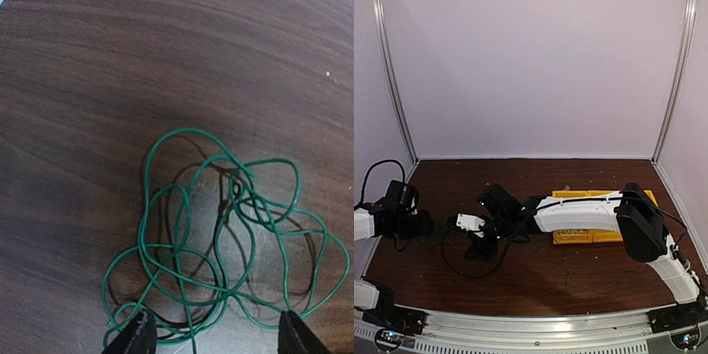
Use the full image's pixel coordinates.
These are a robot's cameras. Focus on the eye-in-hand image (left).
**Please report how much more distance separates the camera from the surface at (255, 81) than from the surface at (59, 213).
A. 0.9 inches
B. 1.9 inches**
A. 0.9 inches

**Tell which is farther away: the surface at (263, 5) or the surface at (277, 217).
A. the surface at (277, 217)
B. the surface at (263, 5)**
B. the surface at (263, 5)

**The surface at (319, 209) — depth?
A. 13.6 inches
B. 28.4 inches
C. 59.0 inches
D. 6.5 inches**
D. 6.5 inches

